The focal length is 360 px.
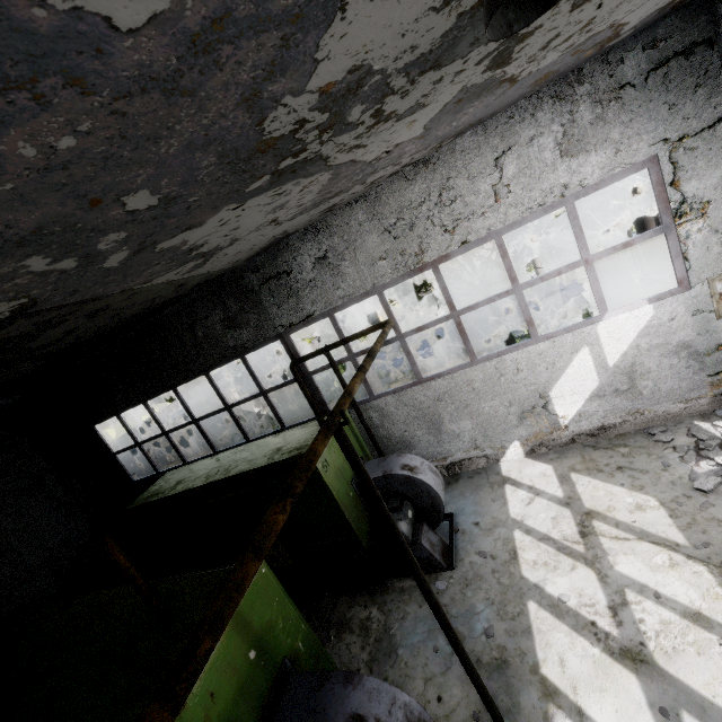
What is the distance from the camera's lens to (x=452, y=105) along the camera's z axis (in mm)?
4559

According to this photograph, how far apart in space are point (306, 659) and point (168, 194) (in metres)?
5.51

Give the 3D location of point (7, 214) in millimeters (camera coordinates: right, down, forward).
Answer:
(-2183, -902, 2229)

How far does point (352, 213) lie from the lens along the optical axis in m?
7.50

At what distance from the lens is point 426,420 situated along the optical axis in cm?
883

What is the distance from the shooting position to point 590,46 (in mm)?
5078

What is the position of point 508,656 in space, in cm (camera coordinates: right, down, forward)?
(207, 414, 507)

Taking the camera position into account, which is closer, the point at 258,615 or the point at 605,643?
the point at 258,615

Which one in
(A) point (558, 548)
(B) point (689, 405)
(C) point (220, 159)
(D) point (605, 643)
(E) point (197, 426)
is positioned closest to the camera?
(C) point (220, 159)

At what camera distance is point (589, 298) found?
16.0 metres

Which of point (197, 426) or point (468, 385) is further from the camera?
point (197, 426)

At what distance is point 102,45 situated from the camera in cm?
146

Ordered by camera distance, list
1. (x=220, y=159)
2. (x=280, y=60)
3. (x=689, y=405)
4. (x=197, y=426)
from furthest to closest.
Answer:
(x=197, y=426)
(x=689, y=405)
(x=220, y=159)
(x=280, y=60)

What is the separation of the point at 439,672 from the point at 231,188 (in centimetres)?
694

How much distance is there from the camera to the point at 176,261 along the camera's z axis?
5.26m

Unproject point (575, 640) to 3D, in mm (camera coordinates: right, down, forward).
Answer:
(2902, 3771, 4875)

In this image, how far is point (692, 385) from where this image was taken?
7.18 metres

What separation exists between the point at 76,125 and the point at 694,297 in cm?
898

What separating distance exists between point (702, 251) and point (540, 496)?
17.5 ft

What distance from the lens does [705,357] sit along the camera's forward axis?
6953mm

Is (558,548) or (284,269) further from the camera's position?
(284,269)

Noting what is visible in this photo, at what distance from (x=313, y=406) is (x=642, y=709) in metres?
6.34

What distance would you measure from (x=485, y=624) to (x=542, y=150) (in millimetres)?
7939
